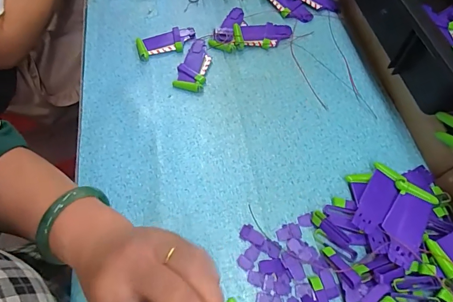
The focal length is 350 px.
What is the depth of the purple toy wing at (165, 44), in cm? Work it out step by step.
Opposite edges: (137, 50), (195, 35)
True size ≈ 9.2 cm
Size in the image = √((195 - 137)² + (50 - 35)²) = 60 px
Distance from the camera = focal length × true size / size in the image = 350 × 9.2 / 60 = 53.7 cm
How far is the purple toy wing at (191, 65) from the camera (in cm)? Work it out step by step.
Opposite edges: (201, 39), (184, 91)
True size ≈ 7.9 cm
Size in the image = √((201 - 184)² + (91 - 39)²) = 55 px
Distance from the camera = focal length × true size / size in the image = 350 × 7.9 / 55 = 50.3 cm
